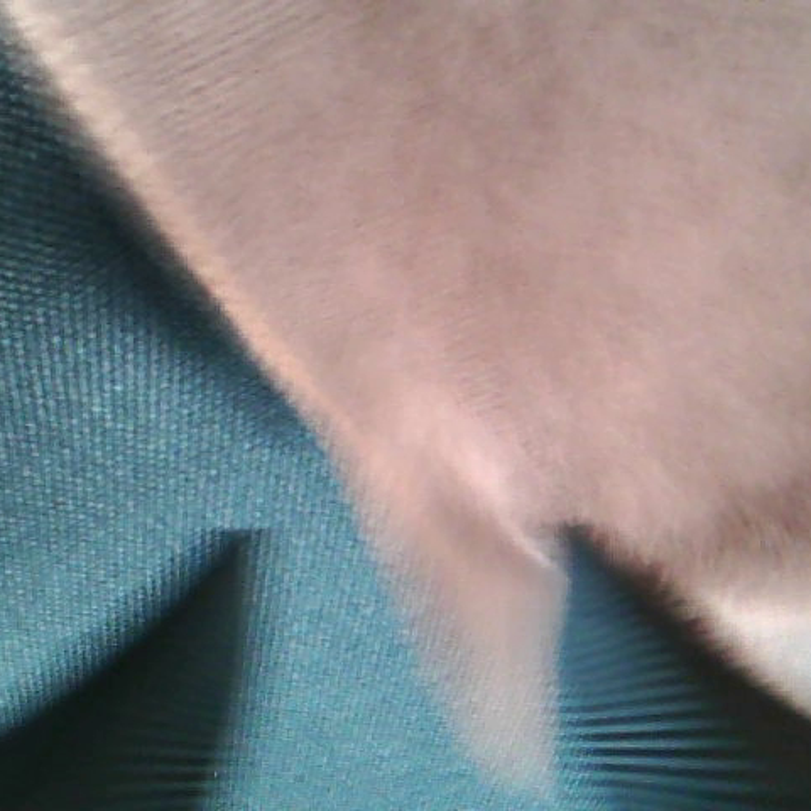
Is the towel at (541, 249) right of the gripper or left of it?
right

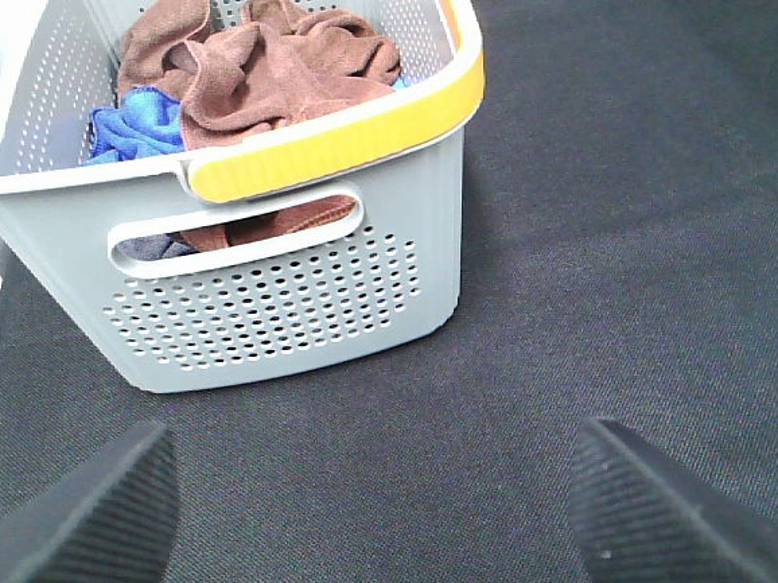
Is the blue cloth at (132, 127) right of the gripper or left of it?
left

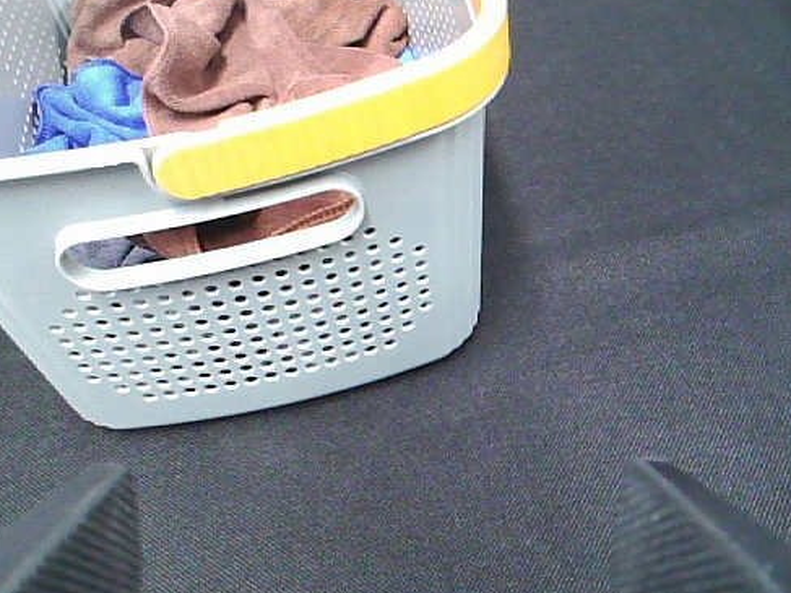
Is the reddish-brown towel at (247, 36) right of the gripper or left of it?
left

